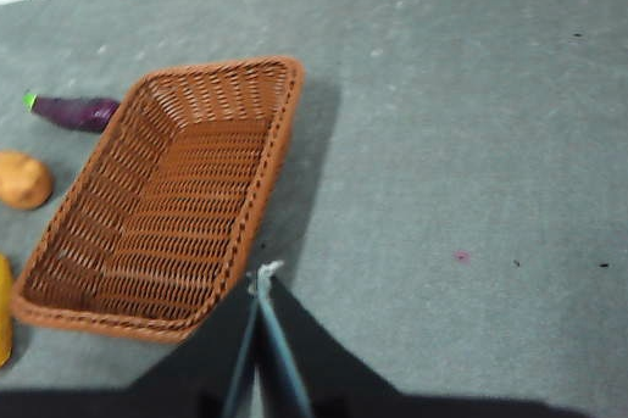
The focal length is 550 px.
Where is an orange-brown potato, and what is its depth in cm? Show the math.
Location: (16, 178)
Edge pixels: (1, 200), (24, 154)
Span in pixels = √((24 - 1)² + (200 - 154)²) = 51 px
True span ≈ 5.2 cm
Distance from the camera = focal length · true span / span in pixels = 550 · 5.2 / 51 = 56.1 cm
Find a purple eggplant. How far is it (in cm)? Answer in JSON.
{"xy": [70, 113], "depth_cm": 63.7}
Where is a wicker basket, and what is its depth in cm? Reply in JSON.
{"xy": [146, 241], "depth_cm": 49.6}
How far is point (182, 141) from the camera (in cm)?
57.2
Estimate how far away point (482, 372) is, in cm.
34.5
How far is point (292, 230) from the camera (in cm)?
46.2
